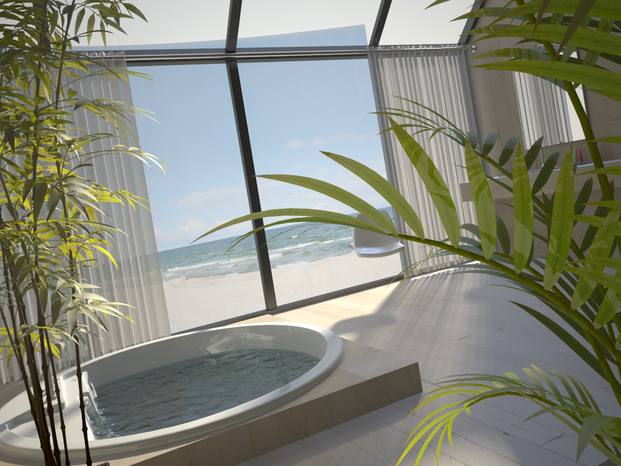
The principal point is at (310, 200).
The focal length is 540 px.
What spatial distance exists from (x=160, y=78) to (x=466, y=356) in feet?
43.2

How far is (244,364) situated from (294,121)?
12566 millimetres

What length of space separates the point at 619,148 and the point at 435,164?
4.90ft

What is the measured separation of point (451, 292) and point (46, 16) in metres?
3.47

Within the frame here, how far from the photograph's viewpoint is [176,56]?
3.94 metres

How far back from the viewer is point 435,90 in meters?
5.07

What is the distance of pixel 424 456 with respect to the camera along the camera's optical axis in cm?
171

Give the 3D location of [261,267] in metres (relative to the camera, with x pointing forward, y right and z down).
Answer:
(4.28, -0.39, 0.53)

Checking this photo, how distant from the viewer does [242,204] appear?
14.7 m

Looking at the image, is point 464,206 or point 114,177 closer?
point 114,177

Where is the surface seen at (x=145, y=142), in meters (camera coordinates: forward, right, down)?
(13.98, -4.29, -1.51)

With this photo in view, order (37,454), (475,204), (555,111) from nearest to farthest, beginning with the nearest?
(475,204), (37,454), (555,111)

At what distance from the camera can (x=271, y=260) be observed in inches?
586

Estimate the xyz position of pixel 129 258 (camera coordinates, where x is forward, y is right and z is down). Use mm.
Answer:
(3713, -1252, 397)

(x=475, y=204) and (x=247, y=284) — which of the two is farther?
(x=247, y=284)

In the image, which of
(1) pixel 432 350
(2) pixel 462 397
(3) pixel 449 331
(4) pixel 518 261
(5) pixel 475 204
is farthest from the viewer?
(3) pixel 449 331

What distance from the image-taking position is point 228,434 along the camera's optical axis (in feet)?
6.08

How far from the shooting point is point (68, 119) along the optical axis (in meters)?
3.63

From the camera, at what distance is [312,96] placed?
49.9 feet

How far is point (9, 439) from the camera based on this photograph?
2016 mm

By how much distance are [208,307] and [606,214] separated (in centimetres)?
1425

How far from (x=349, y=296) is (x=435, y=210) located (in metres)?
1.16
